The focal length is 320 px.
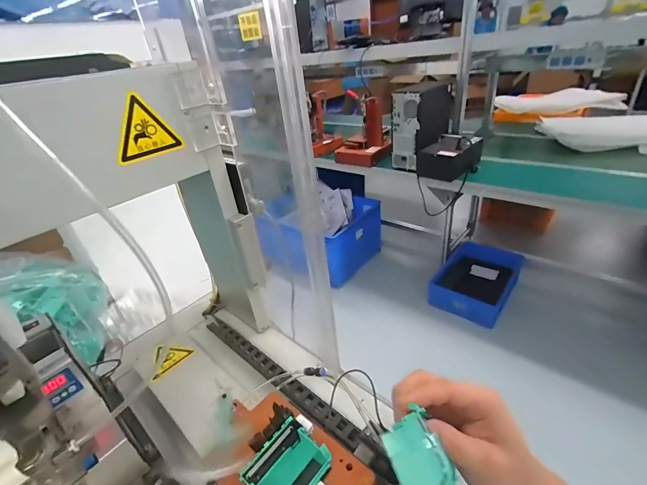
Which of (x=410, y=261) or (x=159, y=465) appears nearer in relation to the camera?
(x=159, y=465)

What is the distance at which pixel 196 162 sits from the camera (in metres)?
0.420

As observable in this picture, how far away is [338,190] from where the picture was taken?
91.12 inches

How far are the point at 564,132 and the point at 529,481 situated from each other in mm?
1812

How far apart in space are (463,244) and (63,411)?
2191 millimetres

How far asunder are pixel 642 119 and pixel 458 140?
0.833 meters

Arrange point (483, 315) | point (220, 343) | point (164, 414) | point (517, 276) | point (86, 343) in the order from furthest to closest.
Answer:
point (517, 276) → point (483, 315) → point (86, 343) → point (220, 343) → point (164, 414)

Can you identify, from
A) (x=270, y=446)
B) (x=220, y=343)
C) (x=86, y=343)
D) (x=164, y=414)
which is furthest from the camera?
(x=86, y=343)

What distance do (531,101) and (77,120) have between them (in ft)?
7.590

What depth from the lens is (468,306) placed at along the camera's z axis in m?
1.645

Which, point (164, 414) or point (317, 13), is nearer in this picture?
point (164, 414)

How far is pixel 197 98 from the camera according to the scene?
0.386 meters

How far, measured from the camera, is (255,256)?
51.1cm

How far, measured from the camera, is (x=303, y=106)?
30.5cm

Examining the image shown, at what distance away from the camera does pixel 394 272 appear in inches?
81.49

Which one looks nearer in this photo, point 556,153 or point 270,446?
point 270,446

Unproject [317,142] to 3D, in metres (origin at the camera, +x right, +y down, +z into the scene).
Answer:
(-0.038, -0.589, 1.907)

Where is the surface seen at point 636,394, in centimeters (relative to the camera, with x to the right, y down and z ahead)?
(131.2, 63.7, 135.8)

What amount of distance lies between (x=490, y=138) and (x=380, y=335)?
137.6 cm

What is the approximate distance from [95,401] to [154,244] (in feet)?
2.739

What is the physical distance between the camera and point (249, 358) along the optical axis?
0.531m

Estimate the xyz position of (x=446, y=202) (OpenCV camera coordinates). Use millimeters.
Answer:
(697, -229, 1838)

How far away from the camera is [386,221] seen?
2.413m
